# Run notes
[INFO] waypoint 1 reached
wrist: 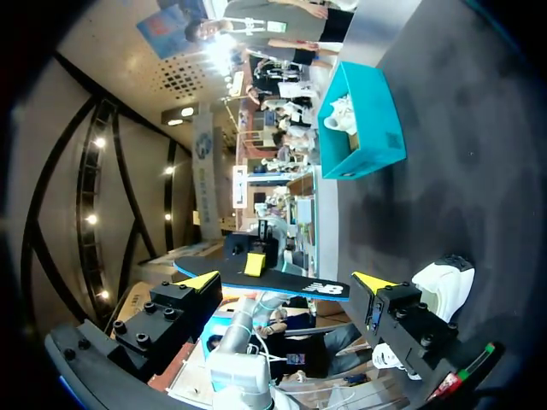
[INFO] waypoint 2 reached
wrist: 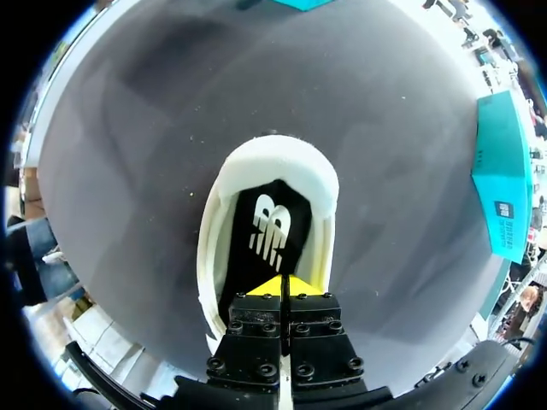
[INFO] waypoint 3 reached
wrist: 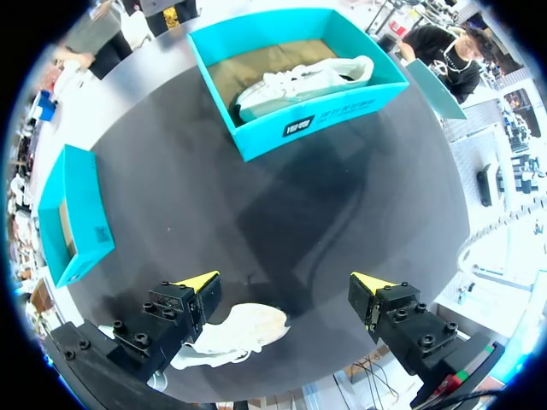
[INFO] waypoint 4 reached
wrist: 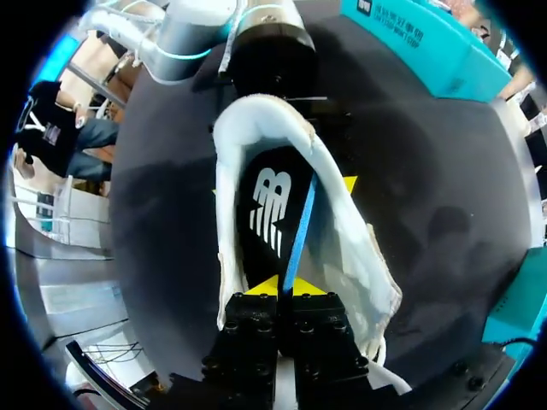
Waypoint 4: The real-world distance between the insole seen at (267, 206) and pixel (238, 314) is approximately 0.07 m.
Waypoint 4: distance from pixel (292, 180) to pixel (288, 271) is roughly 0.05 m
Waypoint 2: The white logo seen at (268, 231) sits 0.13 m from the camera.
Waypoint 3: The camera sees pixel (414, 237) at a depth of 0.39 m.
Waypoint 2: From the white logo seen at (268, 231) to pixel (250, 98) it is 0.14 m.
